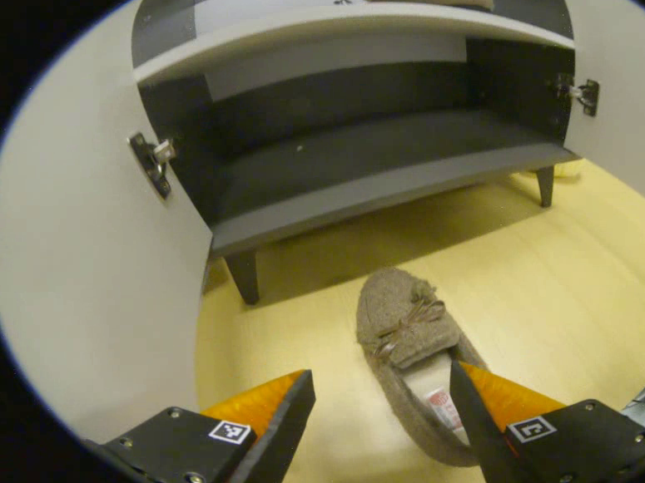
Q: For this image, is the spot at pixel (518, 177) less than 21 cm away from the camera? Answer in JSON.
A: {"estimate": false}
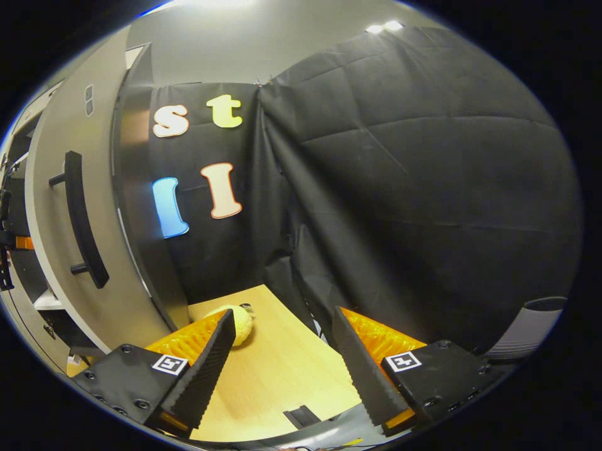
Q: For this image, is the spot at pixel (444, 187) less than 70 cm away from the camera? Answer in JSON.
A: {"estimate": true}
